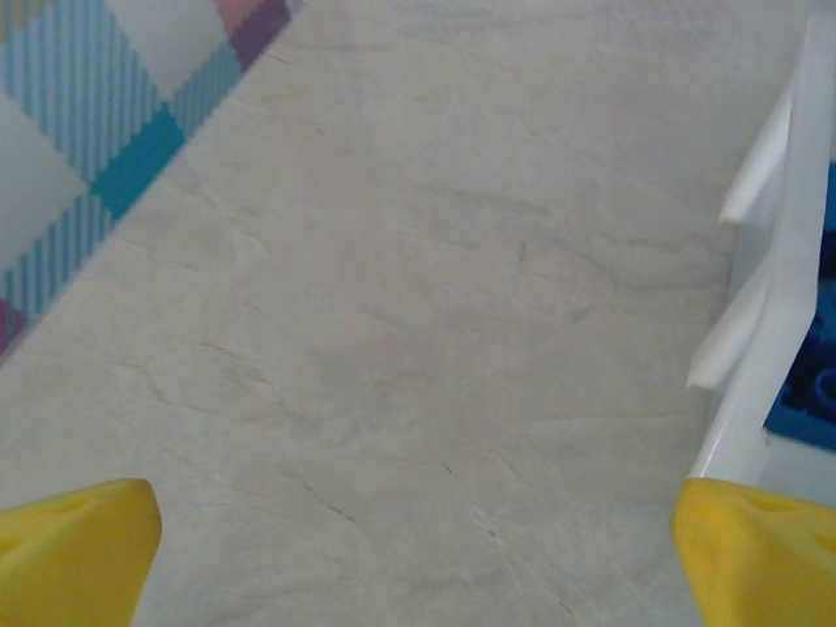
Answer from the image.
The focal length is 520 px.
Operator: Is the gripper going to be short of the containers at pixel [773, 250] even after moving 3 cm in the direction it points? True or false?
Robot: true
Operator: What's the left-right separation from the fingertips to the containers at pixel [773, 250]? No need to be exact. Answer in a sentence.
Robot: Taken left-right from the claw, the containers at pixel [773, 250] is located 10 cm right.
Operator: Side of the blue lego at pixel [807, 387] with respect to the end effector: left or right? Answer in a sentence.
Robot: To grasp the blue lego at pixel [807, 387], the jaws have to slide right.
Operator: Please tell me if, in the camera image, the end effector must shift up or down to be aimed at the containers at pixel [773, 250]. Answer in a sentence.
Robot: To point straight at the containers at pixel [773, 250], the robot's hand shifts in its camera picture up.
